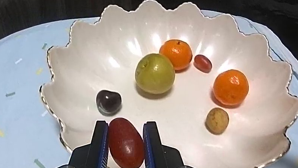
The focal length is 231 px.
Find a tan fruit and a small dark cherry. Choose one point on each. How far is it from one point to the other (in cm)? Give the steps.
Tan fruit: pixel (216, 120), depth ≈ 23.0 cm
Small dark cherry: pixel (108, 102), depth ≈ 25.2 cm
Gap in the image plane ≈ 11.7 cm
Depth gap = 25.2 − 23.0 = 2.2 cm
Straight-line distance = √(gap in the image plane² + depth gap²) = √(11.7² + 2.2²) = 11.9 cm
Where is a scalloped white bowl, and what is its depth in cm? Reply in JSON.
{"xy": [274, 152], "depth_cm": 15.7}
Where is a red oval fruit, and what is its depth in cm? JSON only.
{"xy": [126, 149], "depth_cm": 10.3}
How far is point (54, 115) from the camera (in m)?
0.195
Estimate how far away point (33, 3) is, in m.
0.500
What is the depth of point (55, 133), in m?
0.247
